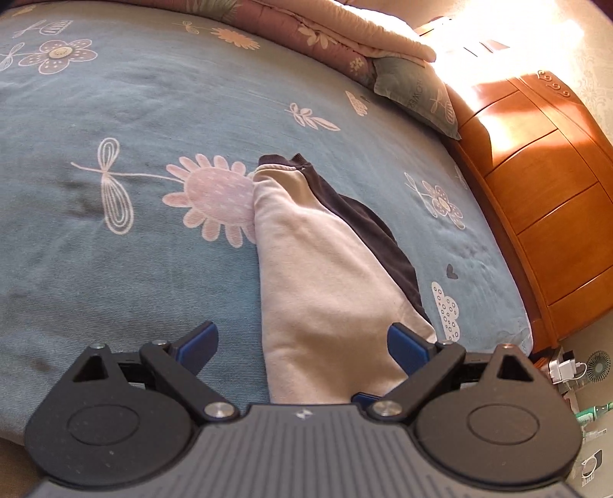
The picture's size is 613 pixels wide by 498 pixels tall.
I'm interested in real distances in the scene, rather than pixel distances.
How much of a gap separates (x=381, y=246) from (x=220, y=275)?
0.206m

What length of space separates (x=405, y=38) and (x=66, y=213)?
45.04 inches

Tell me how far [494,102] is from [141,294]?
1315 mm

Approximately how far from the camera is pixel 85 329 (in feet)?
0.587

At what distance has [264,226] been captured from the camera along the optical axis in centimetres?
28.7

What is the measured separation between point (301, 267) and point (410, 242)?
283mm

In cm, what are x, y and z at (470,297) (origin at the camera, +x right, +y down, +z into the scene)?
(34.1, 7.8, 50.9)

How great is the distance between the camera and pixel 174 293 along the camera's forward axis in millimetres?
237

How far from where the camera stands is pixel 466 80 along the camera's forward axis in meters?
0.963

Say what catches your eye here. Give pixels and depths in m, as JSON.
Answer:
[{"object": "rolled quilt", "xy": [307, 35], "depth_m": 0.734}, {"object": "blue flowered bedsheet", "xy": [134, 268], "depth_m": 0.226}, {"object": "pillow", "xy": [418, 95], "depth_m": 0.840}, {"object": "wooden headboard cabinet", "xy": [535, 199], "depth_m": 0.703}]

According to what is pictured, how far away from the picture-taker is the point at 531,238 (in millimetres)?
707

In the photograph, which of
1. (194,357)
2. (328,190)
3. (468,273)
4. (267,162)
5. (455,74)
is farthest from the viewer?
(455,74)

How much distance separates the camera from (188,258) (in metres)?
0.261

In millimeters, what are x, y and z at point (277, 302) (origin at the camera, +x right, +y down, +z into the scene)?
(-23, 38, 249)

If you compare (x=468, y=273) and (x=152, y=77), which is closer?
(x=152, y=77)

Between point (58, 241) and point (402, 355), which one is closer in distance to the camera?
point (402, 355)

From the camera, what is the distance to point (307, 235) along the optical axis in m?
0.294

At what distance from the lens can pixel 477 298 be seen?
52.5cm
